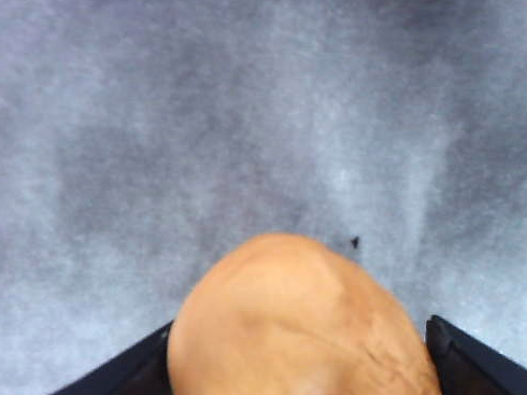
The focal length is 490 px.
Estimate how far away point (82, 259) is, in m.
0.14
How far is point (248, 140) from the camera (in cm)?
14.3
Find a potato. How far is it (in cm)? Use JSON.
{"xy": [302, 370], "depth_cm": 9.3}
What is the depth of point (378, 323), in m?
0.10
